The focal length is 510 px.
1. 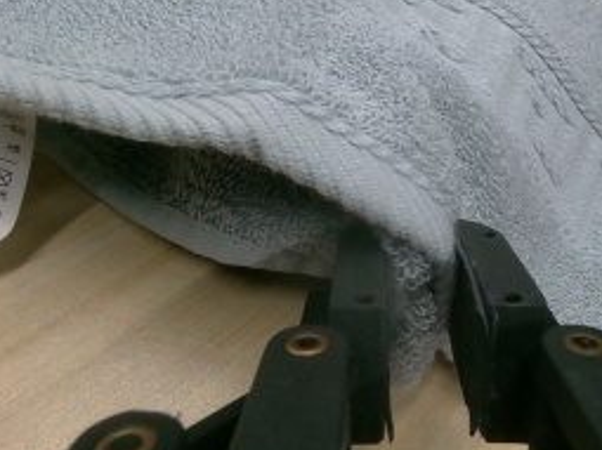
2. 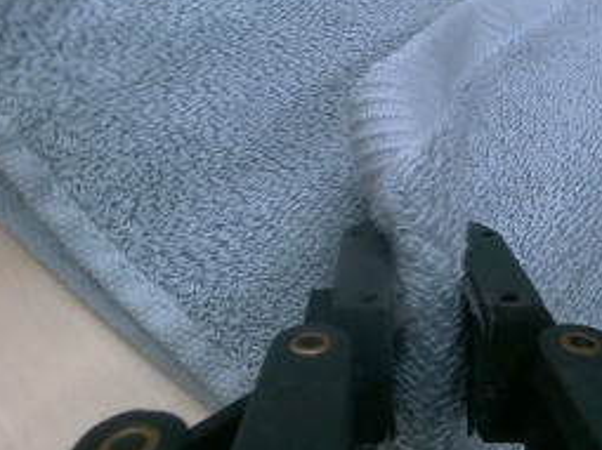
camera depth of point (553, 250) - 5 in.
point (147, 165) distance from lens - 4 in.
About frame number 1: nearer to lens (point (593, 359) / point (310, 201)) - Point (593, 359).
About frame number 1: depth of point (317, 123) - 4 in.
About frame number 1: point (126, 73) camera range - 4 in.
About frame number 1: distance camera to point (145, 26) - 4 in.
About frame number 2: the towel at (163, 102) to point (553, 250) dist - 4 in.
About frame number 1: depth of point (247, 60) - 4 in.
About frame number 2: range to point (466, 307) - 3 in.
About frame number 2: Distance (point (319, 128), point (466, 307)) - 3 in.
